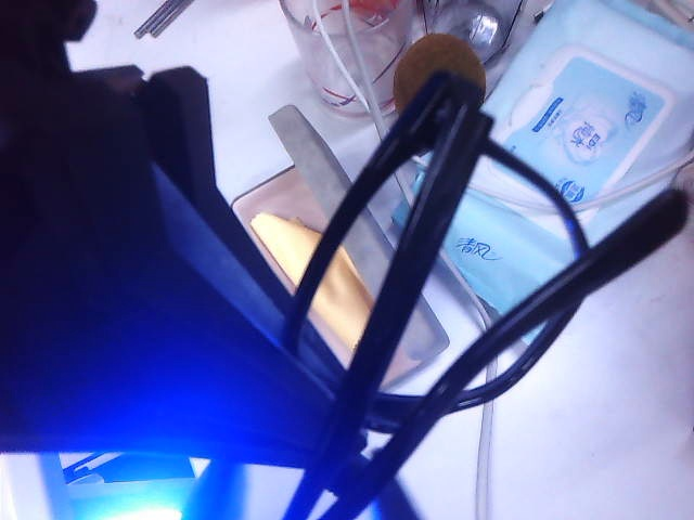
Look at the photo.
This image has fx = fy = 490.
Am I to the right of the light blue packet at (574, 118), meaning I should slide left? No.
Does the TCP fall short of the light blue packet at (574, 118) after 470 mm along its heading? No.
